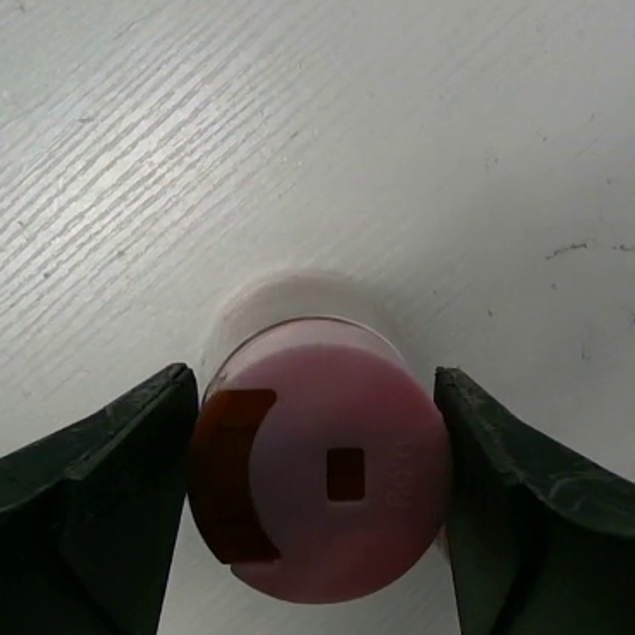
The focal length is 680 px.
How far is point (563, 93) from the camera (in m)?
0.227
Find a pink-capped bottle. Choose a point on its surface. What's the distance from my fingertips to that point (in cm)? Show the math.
Where the fingertips would meet: at (313, 380), depth ≈ 14.9 cm
Pink-capped bottle: at (319, 482), depth ≈ 11.6 cm
Forward = object depth - fingertip depth = 11.6 - 14.9 = -3.3 cm
Right of the fingertips ≈ 0.2 cm
Down from the fingertips ≈ 1.4 cm
Distance = √(forward² + right² + down²) = √((-3.3)² + 0.2² + 1.4²) = 3.6 cm
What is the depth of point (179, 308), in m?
0.215
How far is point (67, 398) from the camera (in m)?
0.212
